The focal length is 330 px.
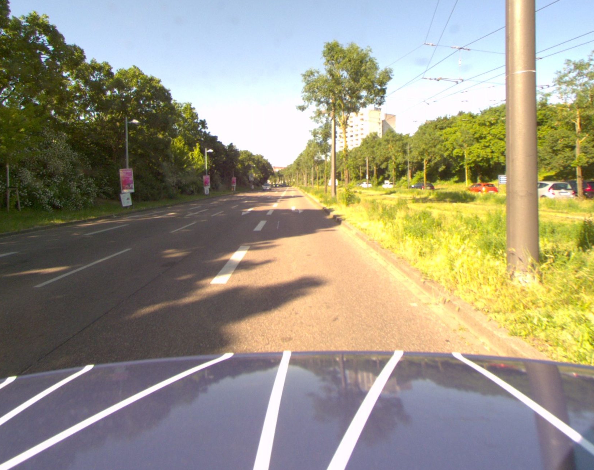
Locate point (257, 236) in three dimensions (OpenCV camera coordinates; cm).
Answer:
(-131, -1, 1074)

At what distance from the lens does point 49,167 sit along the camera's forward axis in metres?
19.2

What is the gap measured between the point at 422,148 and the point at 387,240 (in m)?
31.1

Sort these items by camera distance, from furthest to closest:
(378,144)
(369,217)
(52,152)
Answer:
(378,144)
(52,152)
(369,217)

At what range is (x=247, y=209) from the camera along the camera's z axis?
2149 centimetres

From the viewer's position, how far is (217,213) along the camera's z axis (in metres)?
19.5

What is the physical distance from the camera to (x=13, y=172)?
18041 millimetres

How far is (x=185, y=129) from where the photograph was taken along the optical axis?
5150 centimetres

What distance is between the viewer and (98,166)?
29.2 meters

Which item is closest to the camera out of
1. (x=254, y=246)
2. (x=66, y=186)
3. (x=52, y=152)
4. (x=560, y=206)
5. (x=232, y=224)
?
(x=254, y=246)

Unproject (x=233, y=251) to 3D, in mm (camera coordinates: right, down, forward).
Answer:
(-1651, 385, 8570)

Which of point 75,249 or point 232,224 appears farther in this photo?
point 232,224

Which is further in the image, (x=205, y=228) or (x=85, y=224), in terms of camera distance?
(x=85, y=224)

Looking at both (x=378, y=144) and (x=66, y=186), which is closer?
(x=66, y=186)

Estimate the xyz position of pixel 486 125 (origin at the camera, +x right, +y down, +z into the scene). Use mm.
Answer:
(27538, -16044, 47051)

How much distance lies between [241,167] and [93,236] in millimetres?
59276

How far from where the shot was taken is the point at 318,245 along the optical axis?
892 cm

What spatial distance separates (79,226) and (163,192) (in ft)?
54.4

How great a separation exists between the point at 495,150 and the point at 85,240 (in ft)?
161

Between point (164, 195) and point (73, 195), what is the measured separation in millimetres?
13413

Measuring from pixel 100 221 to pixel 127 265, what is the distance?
11.8 meters

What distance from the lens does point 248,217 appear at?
16.8m

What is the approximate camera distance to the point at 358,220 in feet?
39.6
